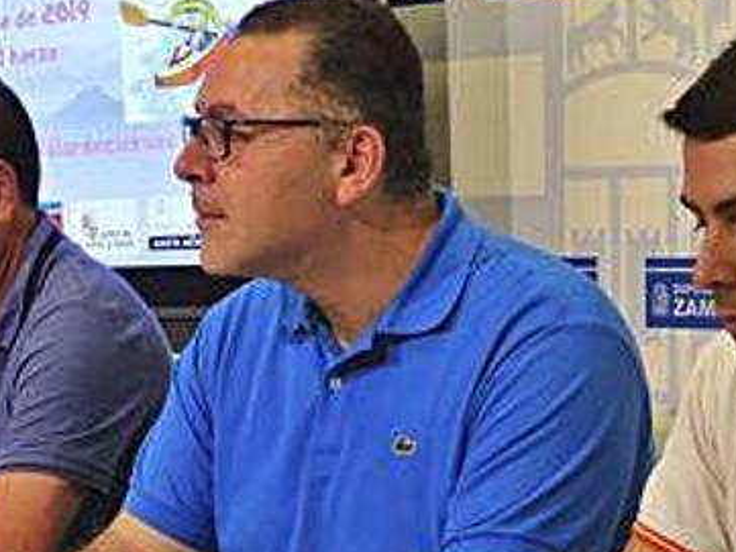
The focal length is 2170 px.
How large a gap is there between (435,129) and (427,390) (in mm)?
1280

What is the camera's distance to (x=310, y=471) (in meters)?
2.22

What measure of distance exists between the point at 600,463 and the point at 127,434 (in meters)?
0.76

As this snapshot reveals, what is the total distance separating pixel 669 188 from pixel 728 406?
4.04 ft

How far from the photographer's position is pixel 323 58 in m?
2.27

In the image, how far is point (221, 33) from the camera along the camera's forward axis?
3.53 metres

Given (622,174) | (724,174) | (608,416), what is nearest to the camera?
(724,174)

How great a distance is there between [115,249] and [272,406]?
4.95 ft

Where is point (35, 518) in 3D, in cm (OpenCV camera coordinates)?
(-38, 28, 249)

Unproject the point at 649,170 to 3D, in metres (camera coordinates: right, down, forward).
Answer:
(0.40, -0.15, 3.07)

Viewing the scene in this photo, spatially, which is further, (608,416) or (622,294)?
(622,294)

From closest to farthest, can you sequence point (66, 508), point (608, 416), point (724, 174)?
point (724, 174) → point (608, 416) → point (66, 508)

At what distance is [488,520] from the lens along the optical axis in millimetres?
2016

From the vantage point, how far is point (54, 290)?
266 cm

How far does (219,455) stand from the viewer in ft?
7.67

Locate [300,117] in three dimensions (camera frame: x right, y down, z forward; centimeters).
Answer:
(-7, -16, 225)

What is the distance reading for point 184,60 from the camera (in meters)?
3.61

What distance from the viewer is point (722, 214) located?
172cm

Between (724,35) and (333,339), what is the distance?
0.96 metres

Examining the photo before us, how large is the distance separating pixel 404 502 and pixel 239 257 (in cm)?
31

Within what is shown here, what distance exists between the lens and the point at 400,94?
230 cm

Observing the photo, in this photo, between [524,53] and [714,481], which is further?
[524,53]

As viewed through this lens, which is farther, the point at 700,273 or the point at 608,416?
the point at 608,416
